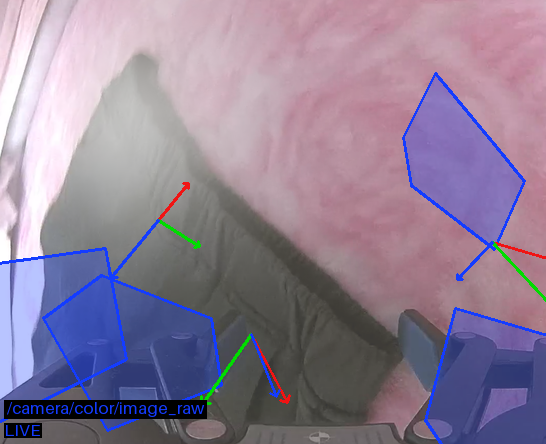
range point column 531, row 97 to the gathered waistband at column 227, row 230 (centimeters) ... 18.1
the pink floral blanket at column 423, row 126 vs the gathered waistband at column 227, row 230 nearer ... pink floral blanket
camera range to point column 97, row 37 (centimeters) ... 43.0
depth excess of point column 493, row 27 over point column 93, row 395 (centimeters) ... 6.6
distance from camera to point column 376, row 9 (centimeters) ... 17.3
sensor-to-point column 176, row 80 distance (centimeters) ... 29.8
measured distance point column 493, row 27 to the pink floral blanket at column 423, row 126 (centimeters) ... 5.7
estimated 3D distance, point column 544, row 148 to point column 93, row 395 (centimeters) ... 16.1
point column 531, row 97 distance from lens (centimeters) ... 12.2
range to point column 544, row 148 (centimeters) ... 11.9
